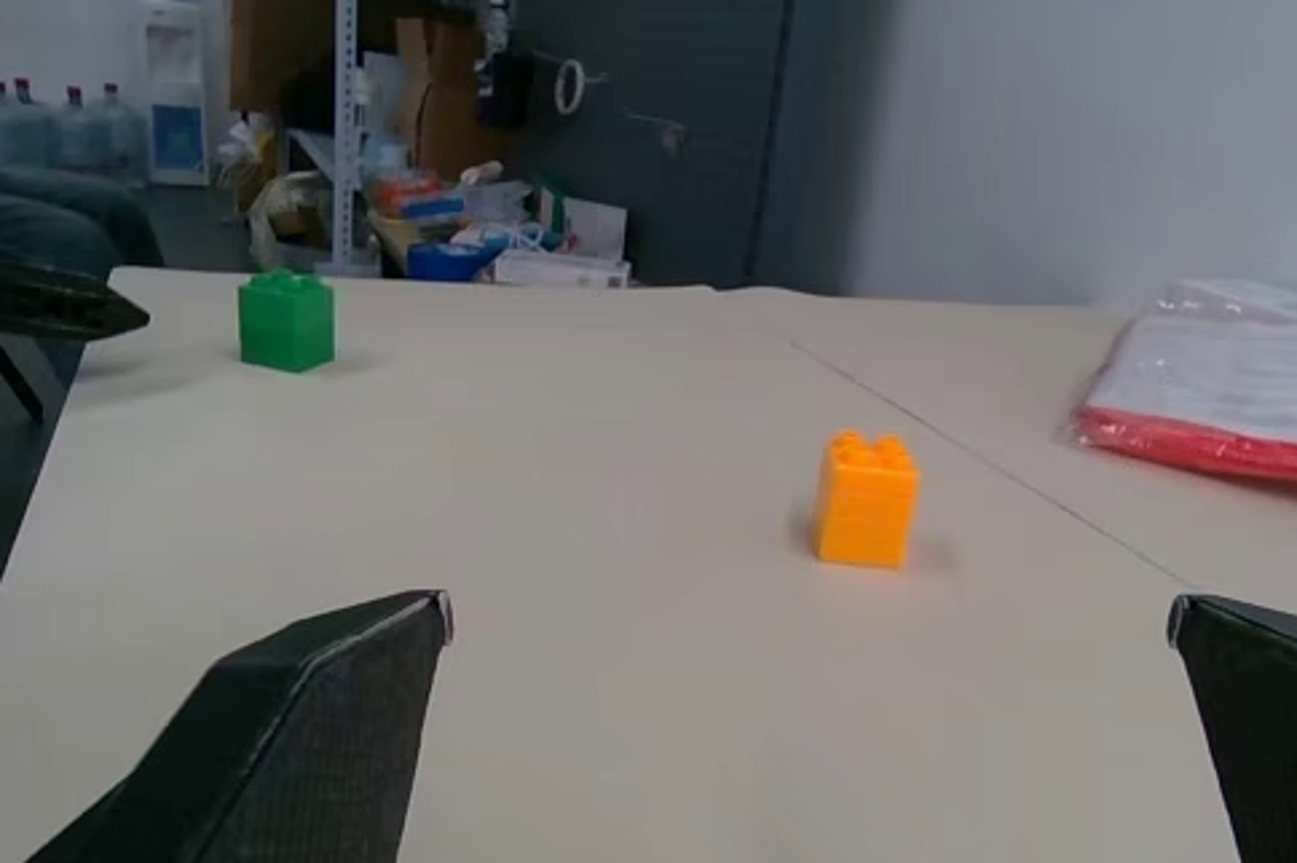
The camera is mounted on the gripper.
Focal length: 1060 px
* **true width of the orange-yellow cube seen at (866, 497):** 34 millimetres.
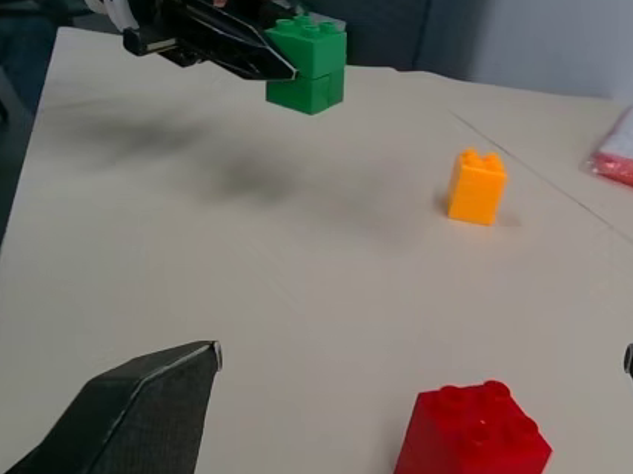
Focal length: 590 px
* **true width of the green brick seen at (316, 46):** 34 millimetres.
